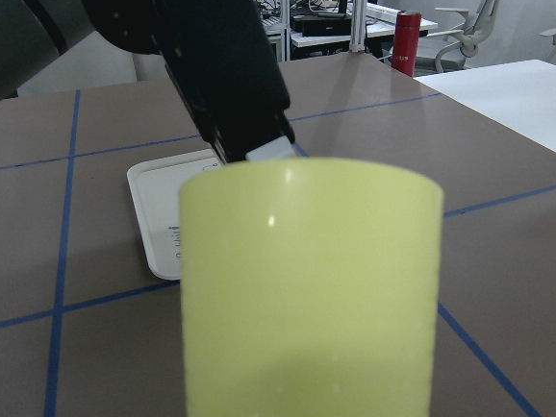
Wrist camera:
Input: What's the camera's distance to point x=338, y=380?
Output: Approx. 121 mm
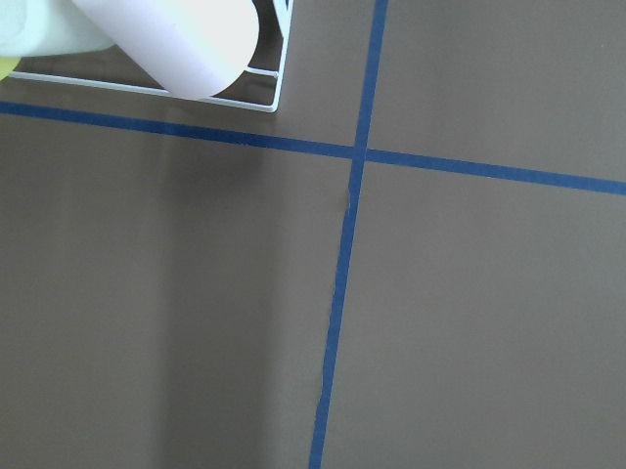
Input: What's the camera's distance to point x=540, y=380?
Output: Approx. 359 mm
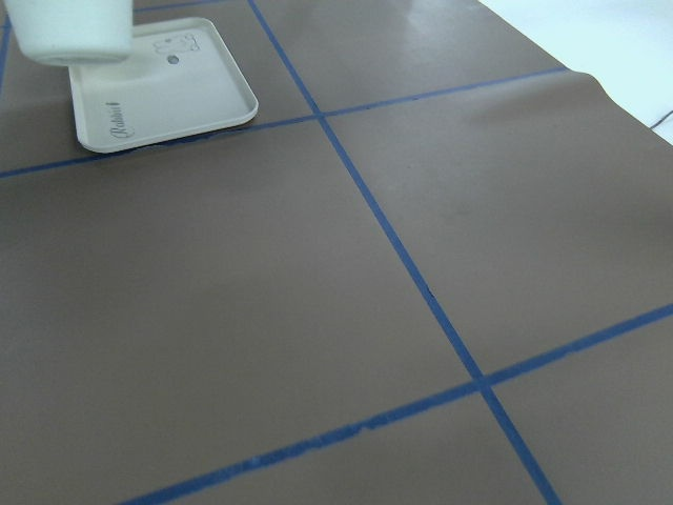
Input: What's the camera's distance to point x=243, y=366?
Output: Approx. 396 mm
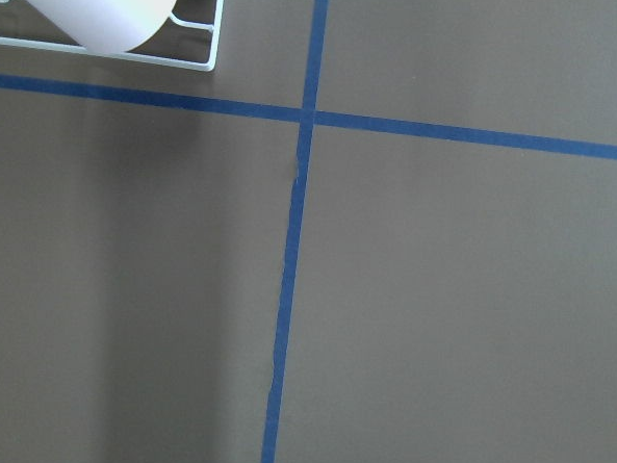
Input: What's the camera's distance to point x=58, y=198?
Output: Approx. 346 mm
